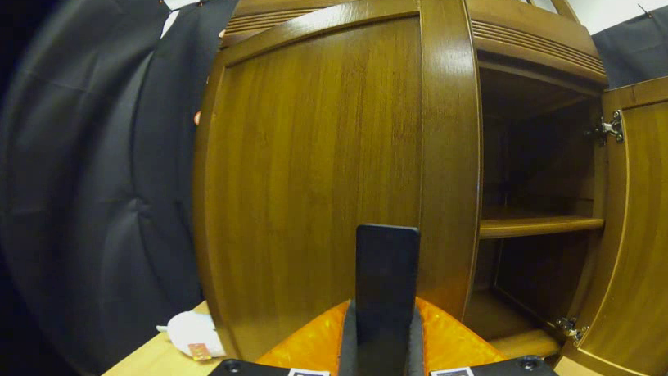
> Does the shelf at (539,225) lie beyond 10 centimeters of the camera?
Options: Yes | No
Yes
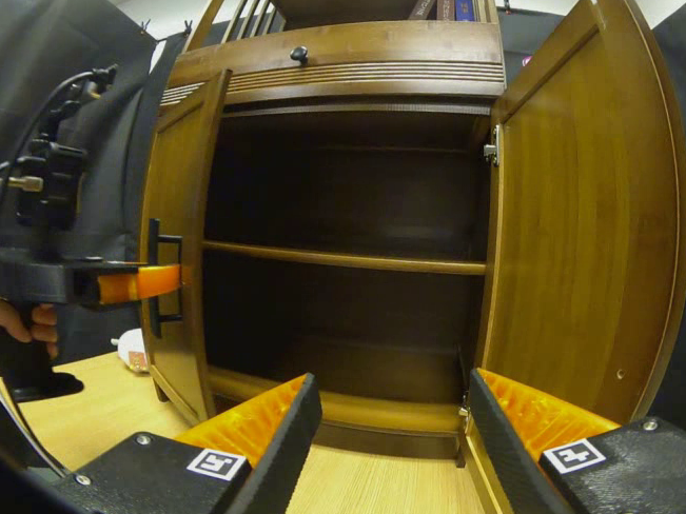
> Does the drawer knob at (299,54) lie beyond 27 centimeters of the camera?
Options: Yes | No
Yes
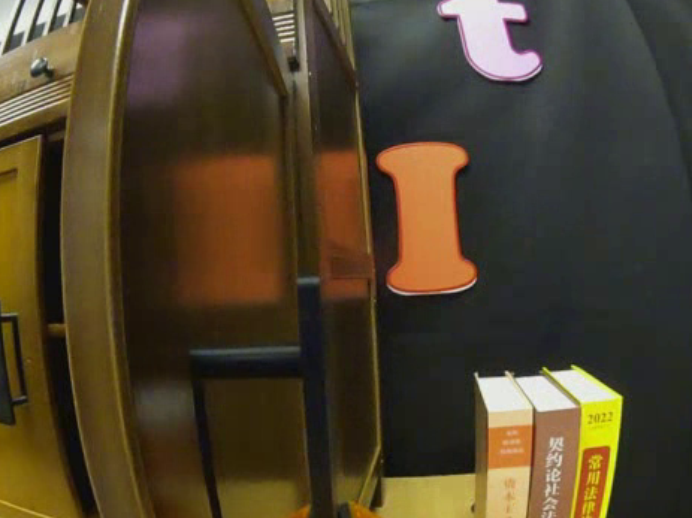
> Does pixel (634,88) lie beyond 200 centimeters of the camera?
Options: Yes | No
No
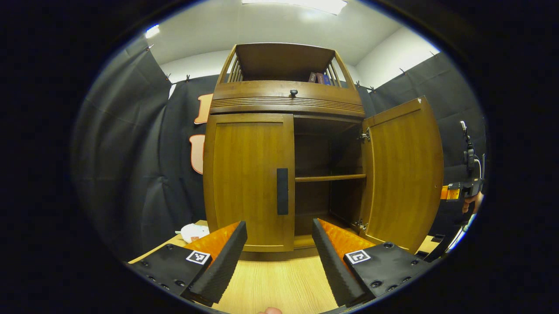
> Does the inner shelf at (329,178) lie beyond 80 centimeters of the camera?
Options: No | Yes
No
